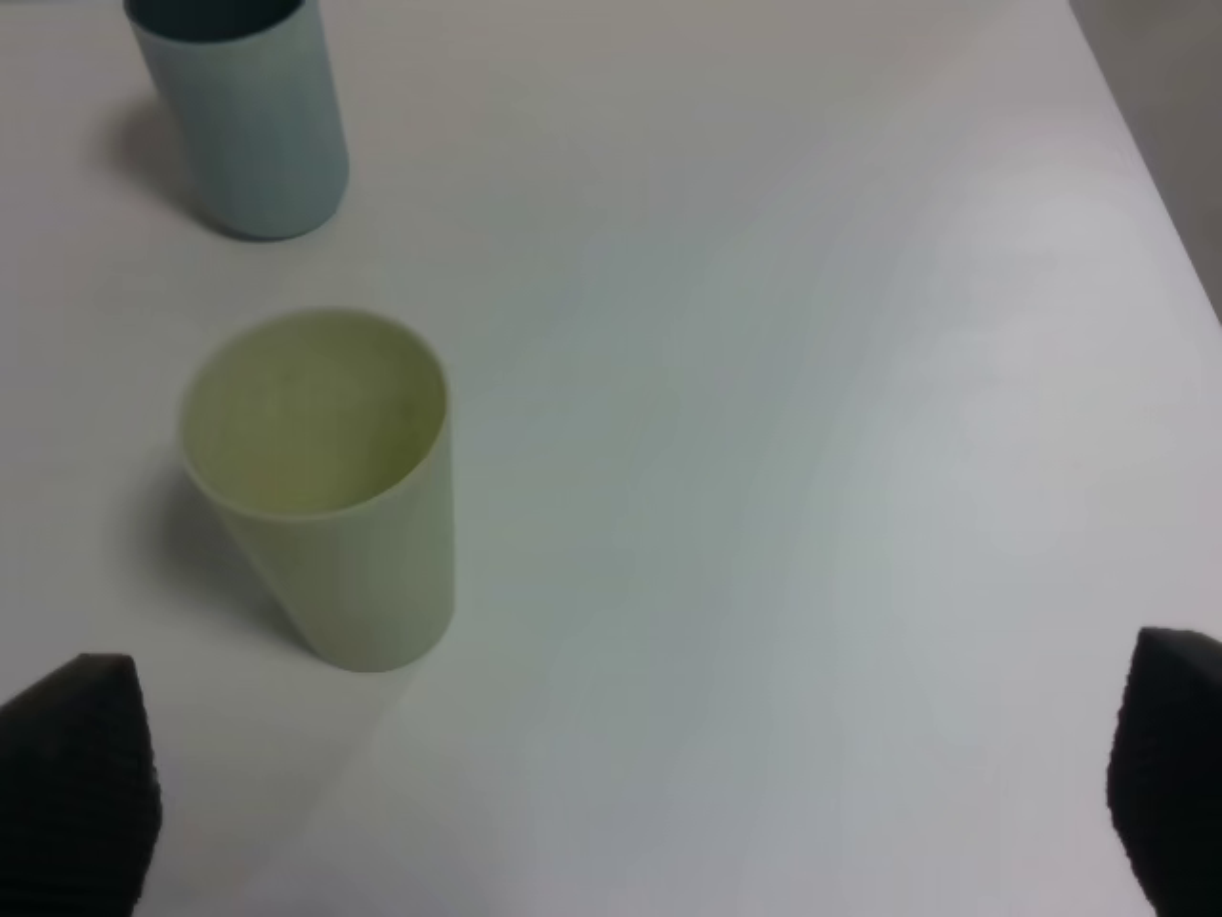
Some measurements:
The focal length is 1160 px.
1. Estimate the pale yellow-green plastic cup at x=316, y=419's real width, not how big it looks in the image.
67 millimetres
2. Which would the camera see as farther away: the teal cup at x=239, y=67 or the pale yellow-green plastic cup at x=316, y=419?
the teal cup
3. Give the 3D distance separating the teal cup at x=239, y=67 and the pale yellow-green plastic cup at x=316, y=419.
151 millimetres
